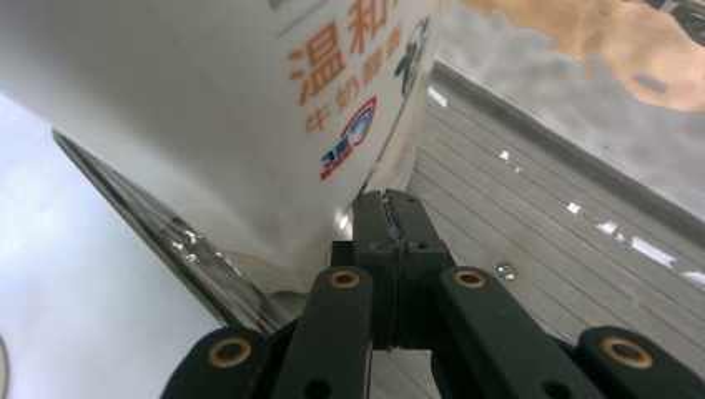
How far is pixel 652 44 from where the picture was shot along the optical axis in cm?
12.1

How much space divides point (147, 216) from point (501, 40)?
184mm

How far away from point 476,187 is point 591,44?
0.228ft

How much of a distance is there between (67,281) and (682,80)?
25.7 cm

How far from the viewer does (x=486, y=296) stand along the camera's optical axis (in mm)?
65

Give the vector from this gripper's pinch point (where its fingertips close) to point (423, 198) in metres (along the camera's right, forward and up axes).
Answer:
(0.024, 0.053, 0.007)

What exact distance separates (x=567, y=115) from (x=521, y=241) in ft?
0.208

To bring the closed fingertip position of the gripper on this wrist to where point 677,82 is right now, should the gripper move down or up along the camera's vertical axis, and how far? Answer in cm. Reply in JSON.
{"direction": "up", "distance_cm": 4.7}

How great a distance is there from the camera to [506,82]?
6.94 inches

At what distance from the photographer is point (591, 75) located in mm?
143

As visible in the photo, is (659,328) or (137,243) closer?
(659,328)

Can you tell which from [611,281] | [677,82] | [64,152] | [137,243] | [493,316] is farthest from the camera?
[64,152]

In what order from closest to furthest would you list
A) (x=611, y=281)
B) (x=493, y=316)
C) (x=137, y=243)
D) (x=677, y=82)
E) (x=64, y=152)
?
1. (x=493, y=316)
2. (x=677, y=82)
3. (x=611, y=281)
4. (x=137, y=243)
5. (x=64, y=152)

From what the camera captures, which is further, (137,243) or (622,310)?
(137,243)

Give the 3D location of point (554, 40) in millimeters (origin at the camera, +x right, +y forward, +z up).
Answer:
(81, 143, 63)

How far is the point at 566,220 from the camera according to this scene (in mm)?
158

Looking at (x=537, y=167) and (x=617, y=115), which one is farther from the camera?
(x=537, y=167)

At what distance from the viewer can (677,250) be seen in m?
0.150

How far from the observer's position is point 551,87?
0.160m

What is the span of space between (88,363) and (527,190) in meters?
0.203

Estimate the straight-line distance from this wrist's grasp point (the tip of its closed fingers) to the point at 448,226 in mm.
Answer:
58

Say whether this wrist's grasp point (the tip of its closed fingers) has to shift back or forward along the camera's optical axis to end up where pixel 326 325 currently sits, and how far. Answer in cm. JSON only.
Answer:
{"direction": "back", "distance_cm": 5.3}

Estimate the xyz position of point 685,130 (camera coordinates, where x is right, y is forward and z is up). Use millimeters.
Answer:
(124, 134, 25)

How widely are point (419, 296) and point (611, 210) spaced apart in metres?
0.129

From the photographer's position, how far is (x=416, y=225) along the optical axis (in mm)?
89

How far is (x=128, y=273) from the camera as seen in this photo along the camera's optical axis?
162mm

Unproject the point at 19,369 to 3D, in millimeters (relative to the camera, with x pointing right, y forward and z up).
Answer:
(-138, 150, -71)
